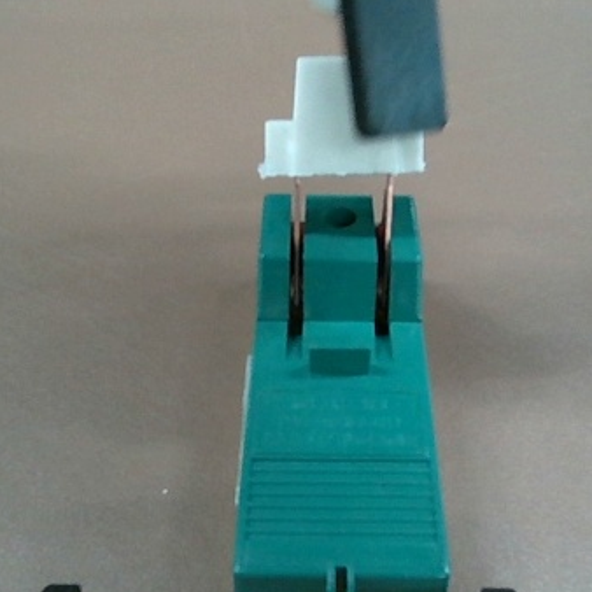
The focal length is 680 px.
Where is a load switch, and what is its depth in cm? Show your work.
Location: (335, 452)
Edge pixels: (244, 412), (431, 412)
Size in pixels = 431 − 244 = 187 px
Physical size ≈ 4.2 cm
Depth = focal length × physical size ÷ size in pixels = 680 × 4.2 ÷ 187 = 15.3 cm
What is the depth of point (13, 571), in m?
0.161
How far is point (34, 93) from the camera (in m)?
0.313
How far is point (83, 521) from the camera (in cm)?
17.0
